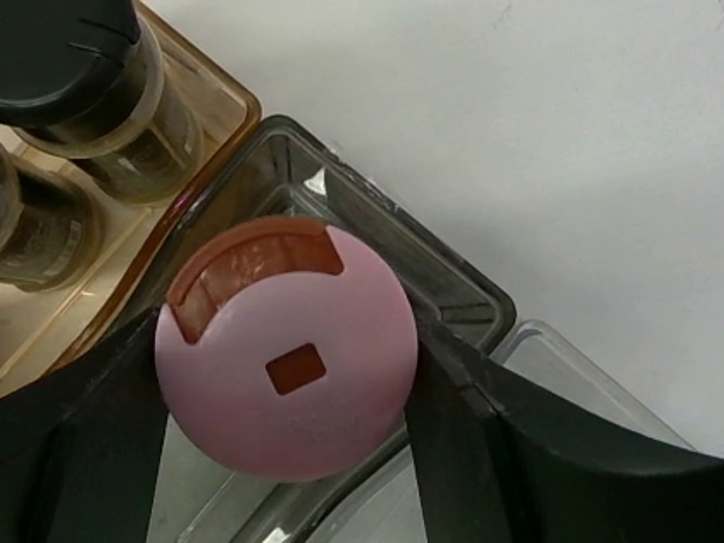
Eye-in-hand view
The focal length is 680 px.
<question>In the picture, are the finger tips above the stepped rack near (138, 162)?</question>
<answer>No.</answer>
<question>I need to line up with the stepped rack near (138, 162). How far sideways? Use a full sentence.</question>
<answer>Taken left-right from the claw, the stepped rack is located 40 millimetres left.</answer>
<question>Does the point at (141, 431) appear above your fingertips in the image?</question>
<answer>No.</answer>
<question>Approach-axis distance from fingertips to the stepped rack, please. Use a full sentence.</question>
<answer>Looking down the gripper's axis, the fingertips are behind the stepped rack by 51 millimetres.</answer>
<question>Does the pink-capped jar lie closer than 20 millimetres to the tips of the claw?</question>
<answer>No</answer>
